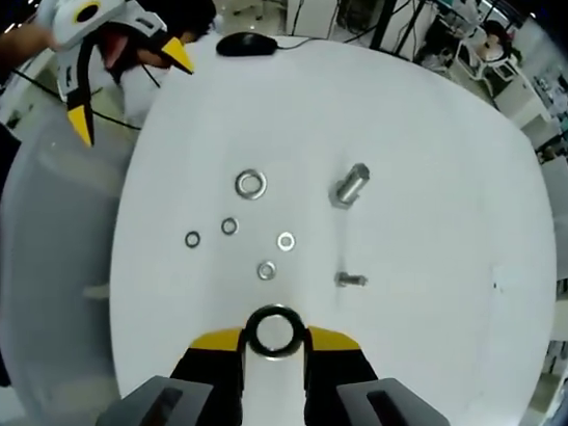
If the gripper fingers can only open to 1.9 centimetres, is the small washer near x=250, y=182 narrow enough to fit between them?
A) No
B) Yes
A
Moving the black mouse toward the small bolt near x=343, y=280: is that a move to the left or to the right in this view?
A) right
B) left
A
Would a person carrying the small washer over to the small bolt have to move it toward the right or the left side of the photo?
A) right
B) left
A
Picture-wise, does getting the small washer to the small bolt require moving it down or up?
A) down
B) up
A
